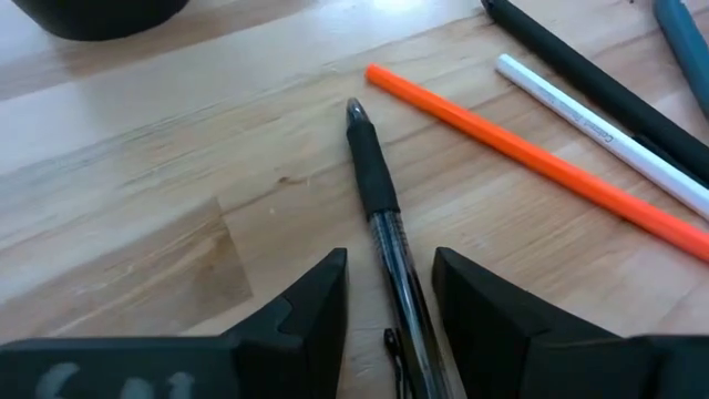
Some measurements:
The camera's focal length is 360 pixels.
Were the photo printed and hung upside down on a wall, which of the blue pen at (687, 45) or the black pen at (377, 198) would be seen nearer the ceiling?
the black pen
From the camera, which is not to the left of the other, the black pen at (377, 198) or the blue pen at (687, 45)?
the blue pen
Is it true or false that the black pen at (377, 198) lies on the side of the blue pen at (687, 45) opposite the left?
false
